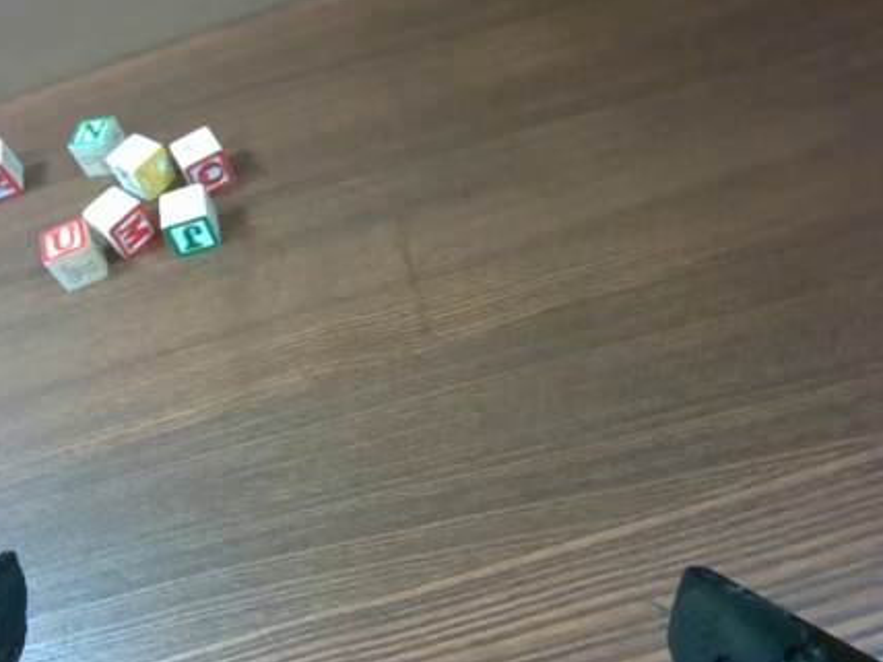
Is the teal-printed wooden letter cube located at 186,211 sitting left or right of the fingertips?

It's left for the teal-printed wooden letter cube located at 186,211.

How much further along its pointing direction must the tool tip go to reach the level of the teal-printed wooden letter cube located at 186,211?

About 34.5 centimetres along the axis.

